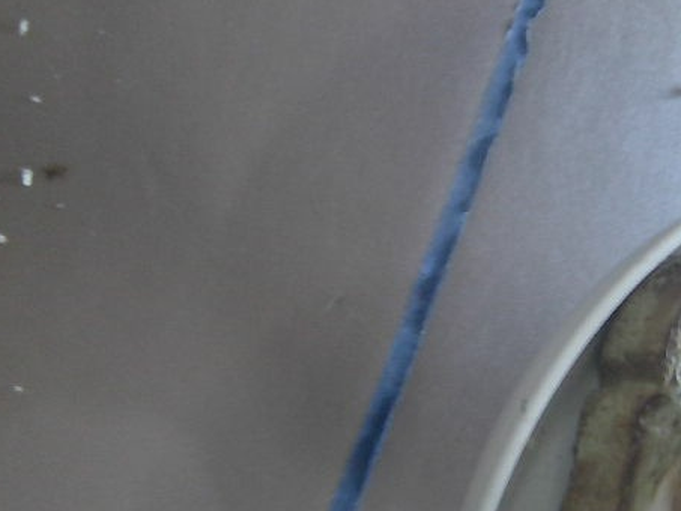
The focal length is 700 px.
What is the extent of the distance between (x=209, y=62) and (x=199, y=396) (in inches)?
3.65

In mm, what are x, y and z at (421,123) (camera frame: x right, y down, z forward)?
(25, -41, 217)

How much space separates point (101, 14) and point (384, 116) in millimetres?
81

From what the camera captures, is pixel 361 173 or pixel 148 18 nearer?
pixel 148 18

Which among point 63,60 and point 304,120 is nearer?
point 63,60

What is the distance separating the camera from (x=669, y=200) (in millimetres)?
257

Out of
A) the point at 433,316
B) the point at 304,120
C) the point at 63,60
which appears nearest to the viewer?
the point at 63,60

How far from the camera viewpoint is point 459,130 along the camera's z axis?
0.222 m

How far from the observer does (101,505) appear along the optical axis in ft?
0.645

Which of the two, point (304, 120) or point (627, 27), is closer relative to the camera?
point (304, 120)

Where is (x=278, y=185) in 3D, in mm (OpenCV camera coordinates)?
(-17, -20, 203)

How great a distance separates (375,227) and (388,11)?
0.064m

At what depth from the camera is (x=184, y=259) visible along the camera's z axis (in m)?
0.196

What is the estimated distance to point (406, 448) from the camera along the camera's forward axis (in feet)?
0.748

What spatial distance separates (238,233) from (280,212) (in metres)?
0.014

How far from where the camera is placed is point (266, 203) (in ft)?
0.664

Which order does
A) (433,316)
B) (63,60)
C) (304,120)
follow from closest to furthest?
(63,60) → (304,120) → (433,316)

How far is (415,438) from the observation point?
0.229 m

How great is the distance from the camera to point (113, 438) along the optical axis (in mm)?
196

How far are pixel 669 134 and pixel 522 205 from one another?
0.069 metres

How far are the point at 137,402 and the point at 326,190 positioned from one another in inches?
3.15

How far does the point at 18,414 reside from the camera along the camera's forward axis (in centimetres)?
18.6

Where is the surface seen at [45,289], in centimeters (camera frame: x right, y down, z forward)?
(-7.5, 0.9, 18.5)
